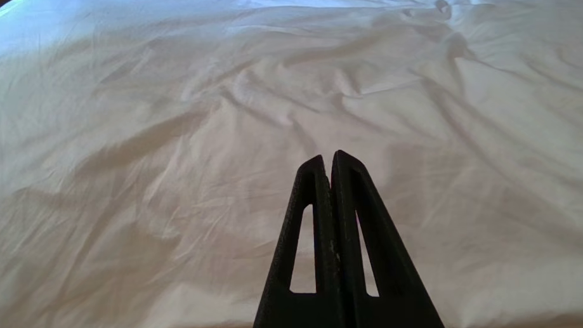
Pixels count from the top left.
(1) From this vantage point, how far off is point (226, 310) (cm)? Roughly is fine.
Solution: Around 32 cm
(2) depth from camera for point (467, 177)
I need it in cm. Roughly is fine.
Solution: Around 33 cm
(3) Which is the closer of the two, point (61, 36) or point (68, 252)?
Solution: Point (68, 252)
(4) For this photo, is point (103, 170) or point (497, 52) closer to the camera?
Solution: Point (103, 170)
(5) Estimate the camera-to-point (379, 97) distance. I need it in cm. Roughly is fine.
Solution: Around 39 cm
